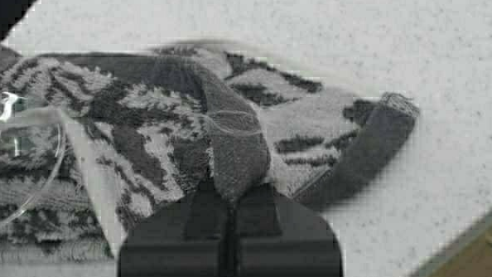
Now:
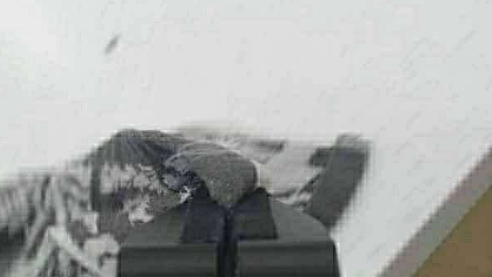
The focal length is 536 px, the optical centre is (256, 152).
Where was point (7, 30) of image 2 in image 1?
out of view
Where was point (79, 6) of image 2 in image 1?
out of view
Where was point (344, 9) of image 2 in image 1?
out of view
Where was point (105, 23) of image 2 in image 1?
out of view
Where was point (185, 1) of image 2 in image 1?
out of view
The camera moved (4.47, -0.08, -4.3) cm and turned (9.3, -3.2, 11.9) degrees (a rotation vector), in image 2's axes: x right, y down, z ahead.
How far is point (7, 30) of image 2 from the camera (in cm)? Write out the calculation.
Match in image 1: out of view, so can't triangulate
Depth by eye ≈ 43.1 cm
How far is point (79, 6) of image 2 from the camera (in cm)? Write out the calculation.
Match in image 1: out of view, so can't triangulate
Depth by eye ≈ 41.1 cm
